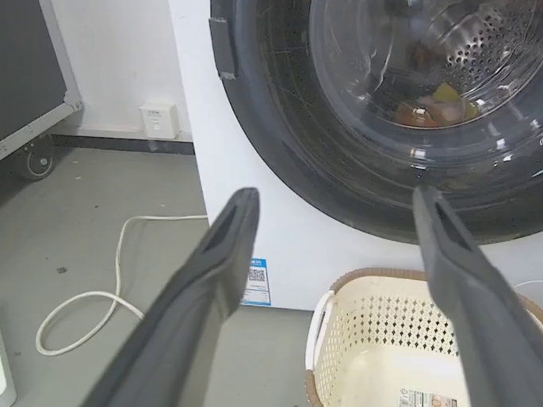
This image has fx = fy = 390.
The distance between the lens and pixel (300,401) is 573 mm.
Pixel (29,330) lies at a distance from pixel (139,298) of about 182 mm.
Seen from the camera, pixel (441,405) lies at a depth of 534 mm.
